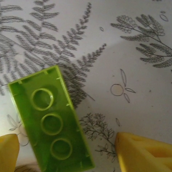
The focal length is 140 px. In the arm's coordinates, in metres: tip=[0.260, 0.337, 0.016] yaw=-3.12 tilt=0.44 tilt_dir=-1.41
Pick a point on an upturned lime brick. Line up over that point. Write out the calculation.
Upturned lime brick: at (51, 124)
Going straight down, the gripper lands at: (67, 140)
Gap right in the image ≈ -0.010 m
Gap up in the image ≈ 0.011 m
Image right, in the arm's axes = (cos(yaw), sin(yaw)) = (cos(-3.12), sin(-3.12)) = (-1.000, -0.022)
Image up, in the arm's axes = (-sin(yaw), cos(yaw)) = (0.022, -1.000)
Move = gap right × image right + gap up × image up = -0.010 × (-1.000, -0.022) + 0.011 × (0.022, -1.000) = (0.010, -0.011) m
New position = tip + move = (0.260, 0.337) + (0.010, -0.011) = (0.270, 0.326) m
Length of the move = √(0.010² + (-0.011)²) = 0.015 m
Lined up before the move (within 0.02 m)? 0.015 < 0.02, so yes
